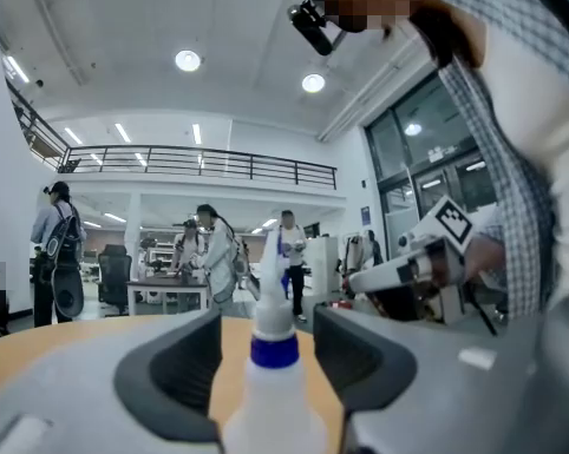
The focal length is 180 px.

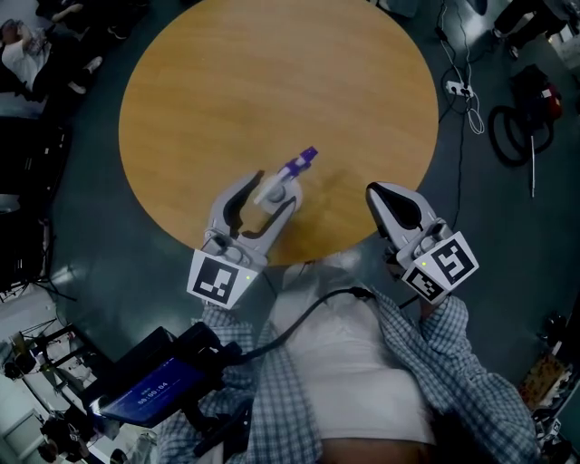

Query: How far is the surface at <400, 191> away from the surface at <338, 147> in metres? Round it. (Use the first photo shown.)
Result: 1.5 metres.
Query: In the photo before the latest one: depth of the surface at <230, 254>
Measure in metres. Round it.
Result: 1.4 metres.
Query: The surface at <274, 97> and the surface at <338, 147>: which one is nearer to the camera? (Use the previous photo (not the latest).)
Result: The surface at <274, 97>.
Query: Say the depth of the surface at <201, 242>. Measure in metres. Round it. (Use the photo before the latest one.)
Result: 1.9 metres.
